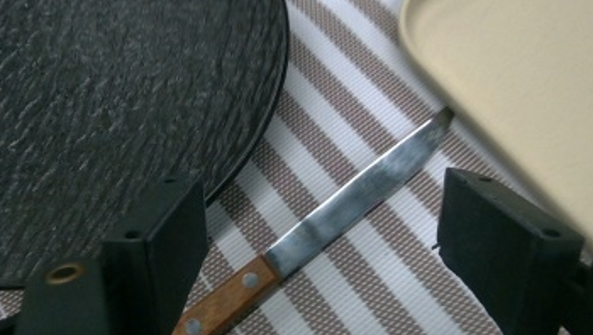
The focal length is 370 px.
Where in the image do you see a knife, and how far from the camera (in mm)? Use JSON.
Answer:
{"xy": [376, 173], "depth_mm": 167}

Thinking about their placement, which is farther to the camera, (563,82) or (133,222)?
(563,82)

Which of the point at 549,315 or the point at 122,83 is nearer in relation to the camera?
the point at 549,315

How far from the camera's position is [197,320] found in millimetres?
147

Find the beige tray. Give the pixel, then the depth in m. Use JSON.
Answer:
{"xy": [546, 71], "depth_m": 0.172}

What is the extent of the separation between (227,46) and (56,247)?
0.12 metres

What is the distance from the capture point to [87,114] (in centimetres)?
17.9

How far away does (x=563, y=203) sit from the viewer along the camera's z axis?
0.481 feet

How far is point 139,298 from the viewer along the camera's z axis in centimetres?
6.8

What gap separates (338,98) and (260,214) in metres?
0.07

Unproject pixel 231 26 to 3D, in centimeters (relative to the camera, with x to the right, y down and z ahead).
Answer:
(-3.3, -7.1, 18.3)

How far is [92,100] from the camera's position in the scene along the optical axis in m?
0.18

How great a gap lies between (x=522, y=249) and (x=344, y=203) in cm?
9.6

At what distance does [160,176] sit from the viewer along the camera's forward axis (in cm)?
16.1

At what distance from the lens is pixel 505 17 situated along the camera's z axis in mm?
183

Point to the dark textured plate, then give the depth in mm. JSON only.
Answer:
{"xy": [80, 97], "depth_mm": 182}

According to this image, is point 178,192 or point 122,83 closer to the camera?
point 178,192

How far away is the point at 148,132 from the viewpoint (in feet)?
0.56

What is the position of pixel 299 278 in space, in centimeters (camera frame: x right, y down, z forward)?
(0.1, 4.7, 15.6)

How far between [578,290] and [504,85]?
13.3cm

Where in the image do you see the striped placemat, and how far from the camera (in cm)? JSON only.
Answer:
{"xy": [343, 107], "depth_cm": 17.9}
